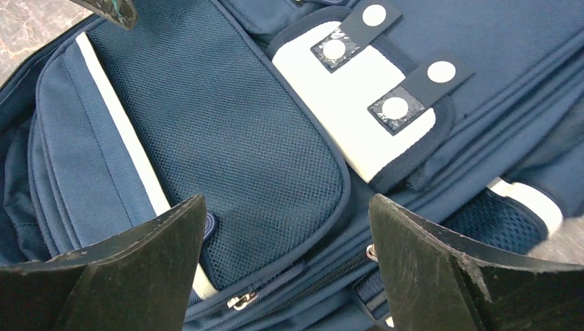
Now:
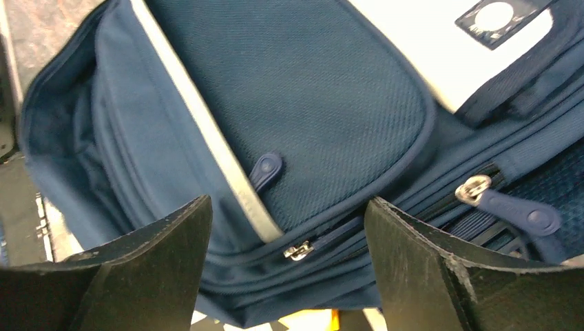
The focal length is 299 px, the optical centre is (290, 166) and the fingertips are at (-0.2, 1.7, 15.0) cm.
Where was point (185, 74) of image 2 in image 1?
[130, 124]
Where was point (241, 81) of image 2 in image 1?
[183, 139]
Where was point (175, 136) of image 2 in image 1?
[116, 192]
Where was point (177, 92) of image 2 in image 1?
[120, 143]
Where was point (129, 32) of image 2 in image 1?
[73, 81]
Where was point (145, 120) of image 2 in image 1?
[84, 173]
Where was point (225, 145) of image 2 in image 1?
[166, 198]
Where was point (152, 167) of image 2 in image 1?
[89, 223]
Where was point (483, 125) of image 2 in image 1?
[389, 194]
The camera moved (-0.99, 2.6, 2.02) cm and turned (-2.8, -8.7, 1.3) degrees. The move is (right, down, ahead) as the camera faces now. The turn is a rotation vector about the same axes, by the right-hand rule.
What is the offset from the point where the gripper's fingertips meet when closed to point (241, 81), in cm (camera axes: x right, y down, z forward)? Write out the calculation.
Same point in image 1: (183, 139)
Lens distortion: small
With the camera's turn undone = (183, 139) rotated by (2.8, 8.7, -1.3) degrees = (231, 127)
Shift in y = 127 - 81 = 46 px
Pixels from centre = 127 - 166 = -39 px
Depth = (focal length * move down - pixels from centre * move ahead) / shift = (299 * 2.6 - (-39) * 2.02) / 46 = (777.4 - (-78.78)) / 46 = 856.18 / 46 = 18.6 cm
Right of the camera = (x - centre x) * depth / focal length = (241 - 290) * 18.6 / 299 = -3.0 cm
Down from the camera = (y - centre y) * depth / focal length = (81 - 166) * 18.6 / 299 = -5.3 cm
Offset = (right, down, depth) - fingertips = (-3.0, -5.3, 18.6) - (-0.2, 1.7, 15.0) = (-2.8, -7.0, 3.6) cm
Would the fingertips close on that exact spot? no
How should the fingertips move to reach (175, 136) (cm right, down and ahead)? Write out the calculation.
Same point in image 1: (116, 192)
Lens distortion: small
With the camera's turn undone = (116, 192) rotated by (2.8, 8.7, -1.3) degrees = (173, 179)
Shift in y = 179 - 136 = 43 px
Pixels from centre = 179 - 166 = 13 px
Depth = (focal length * move down - pixels from centre * move ahead) / shift = (299 * 2.6 - 13 * 2.02) / 43 = (777.4 - 26.26) / 43 = 751.14 / 43 = 17.5 cm
Right of the camera = (x - centre x) * depth / focal length = (175 - 290) * 17.5 / 299 = -6.7 cm
Down from the camera = (y - centre y) * depth / focal length = (136 - 166) * 17.5 / 299 = -1.8 cm
Offset = (right, down, depth) - fingertips = (-6.7, -1.8, 17.5) - (-0.2, 1.7, 15.0) = (-6.5, -3.5, 2.5) cm
Would the fingertips close on that exact spot? no
